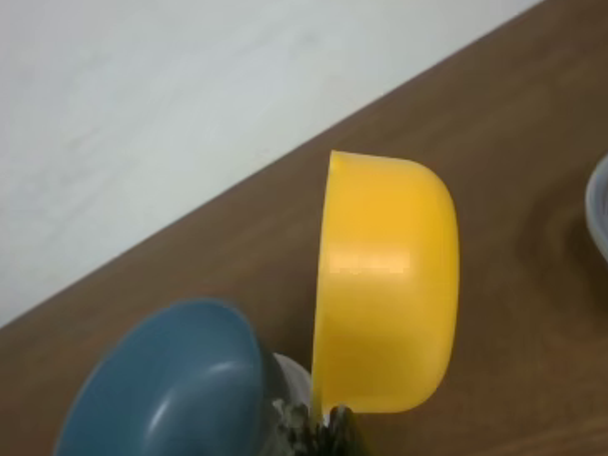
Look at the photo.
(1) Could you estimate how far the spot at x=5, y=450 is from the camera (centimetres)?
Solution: 57.9cm.
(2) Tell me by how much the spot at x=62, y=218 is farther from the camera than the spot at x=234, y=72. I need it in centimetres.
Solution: 10.3cm.
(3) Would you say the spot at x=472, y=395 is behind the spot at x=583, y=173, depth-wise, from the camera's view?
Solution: No.
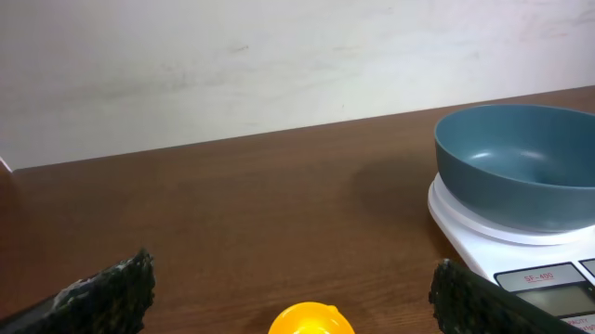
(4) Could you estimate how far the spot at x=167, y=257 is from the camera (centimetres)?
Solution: 34.6cm.
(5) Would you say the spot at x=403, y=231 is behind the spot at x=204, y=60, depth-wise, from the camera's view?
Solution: No.
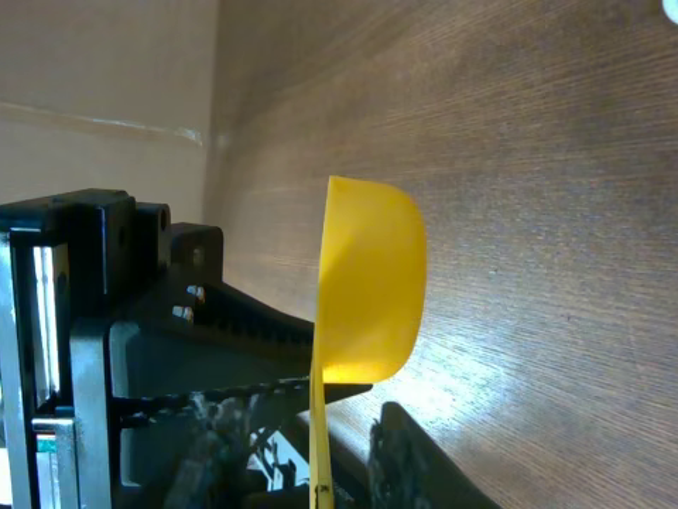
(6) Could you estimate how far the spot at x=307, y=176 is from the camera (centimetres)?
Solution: 44.0cm.
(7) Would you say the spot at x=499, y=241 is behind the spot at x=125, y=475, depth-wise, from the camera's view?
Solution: Yes.
